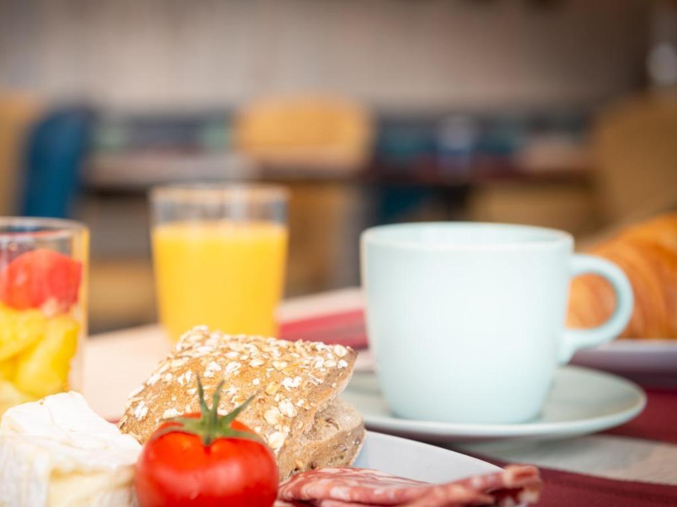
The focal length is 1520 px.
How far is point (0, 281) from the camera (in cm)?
67.0
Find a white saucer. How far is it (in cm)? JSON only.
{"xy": [555, 418], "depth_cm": 67.4}
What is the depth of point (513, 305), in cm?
65.1
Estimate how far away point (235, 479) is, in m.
0.488
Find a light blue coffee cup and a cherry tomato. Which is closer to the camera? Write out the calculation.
Light blue coffee cup: at (474, 316), depth ≈ 65.0 cm
Cherry tomato: at (206, 478), depth ≈ 48.8 cm
Depths: 48.8 < 65.0
Closer to the camera: cherry tomato
